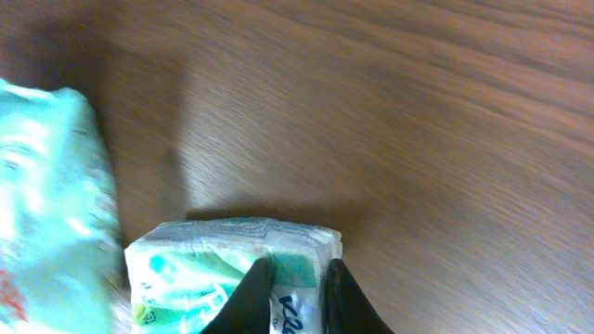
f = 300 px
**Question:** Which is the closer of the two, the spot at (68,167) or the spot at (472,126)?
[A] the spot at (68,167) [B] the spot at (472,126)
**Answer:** B

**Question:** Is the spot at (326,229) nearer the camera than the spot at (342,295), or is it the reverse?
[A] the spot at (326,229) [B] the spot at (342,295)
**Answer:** B

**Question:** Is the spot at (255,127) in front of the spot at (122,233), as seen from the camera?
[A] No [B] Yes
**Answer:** B

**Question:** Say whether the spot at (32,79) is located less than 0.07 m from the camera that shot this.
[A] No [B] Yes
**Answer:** A

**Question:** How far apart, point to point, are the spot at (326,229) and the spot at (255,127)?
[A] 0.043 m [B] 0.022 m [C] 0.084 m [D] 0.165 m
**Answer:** A

